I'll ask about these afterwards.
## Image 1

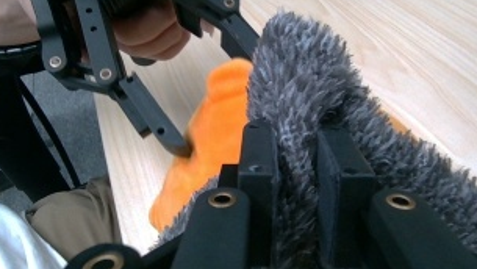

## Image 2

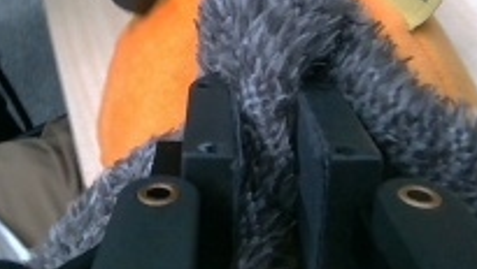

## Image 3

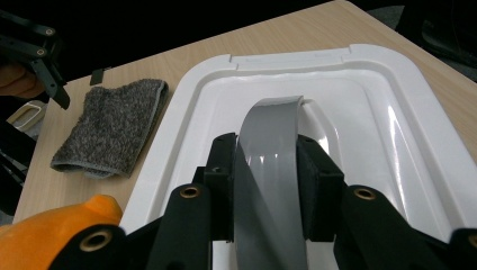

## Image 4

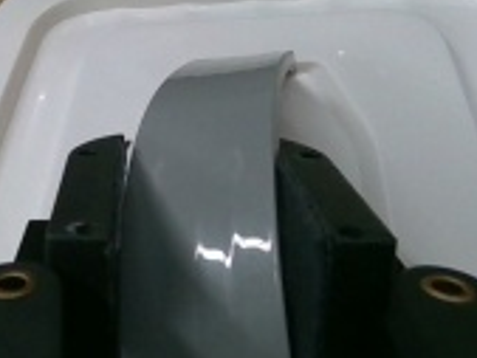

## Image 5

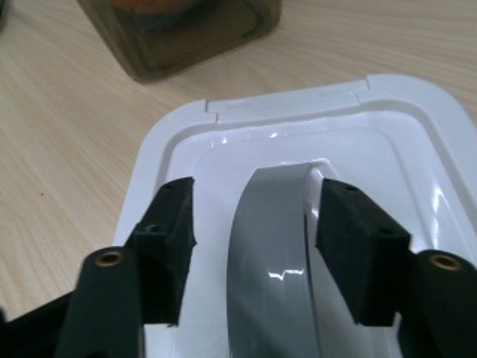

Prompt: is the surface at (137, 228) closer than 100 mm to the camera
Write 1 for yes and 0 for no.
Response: 1

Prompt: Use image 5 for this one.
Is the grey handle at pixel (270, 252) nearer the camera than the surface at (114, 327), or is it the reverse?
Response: The surface at (114, 327)

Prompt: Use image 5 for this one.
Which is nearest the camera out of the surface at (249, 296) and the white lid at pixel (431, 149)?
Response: The surface at (249, 296)

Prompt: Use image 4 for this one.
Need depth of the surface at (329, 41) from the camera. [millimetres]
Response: 168 mm

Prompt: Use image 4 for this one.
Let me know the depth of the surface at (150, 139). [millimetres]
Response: 87 mm

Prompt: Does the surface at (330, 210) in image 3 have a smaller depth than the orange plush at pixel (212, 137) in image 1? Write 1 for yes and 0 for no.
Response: 1

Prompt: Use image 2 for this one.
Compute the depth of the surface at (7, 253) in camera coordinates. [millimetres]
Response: 309 mm

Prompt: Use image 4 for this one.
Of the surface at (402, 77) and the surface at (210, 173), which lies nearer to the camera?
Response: The surface at (210, 173)

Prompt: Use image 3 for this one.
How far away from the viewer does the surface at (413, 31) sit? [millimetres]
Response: 1316 mm

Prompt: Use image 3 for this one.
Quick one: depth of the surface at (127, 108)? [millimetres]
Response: 329 mm

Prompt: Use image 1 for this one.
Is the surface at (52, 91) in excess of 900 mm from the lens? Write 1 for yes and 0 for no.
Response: 1

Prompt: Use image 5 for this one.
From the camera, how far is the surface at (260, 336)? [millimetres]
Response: 90 mm

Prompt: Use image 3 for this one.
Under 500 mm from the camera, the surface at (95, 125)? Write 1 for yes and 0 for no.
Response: 1

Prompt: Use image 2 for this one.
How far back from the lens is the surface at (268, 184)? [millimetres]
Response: 82 mm

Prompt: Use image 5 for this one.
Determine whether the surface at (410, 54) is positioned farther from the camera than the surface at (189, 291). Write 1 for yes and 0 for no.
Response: 1

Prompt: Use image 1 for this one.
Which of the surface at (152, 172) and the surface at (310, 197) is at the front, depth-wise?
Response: The surface at (310, 197)

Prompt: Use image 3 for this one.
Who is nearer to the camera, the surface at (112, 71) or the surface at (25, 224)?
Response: The surface at (25, 224)

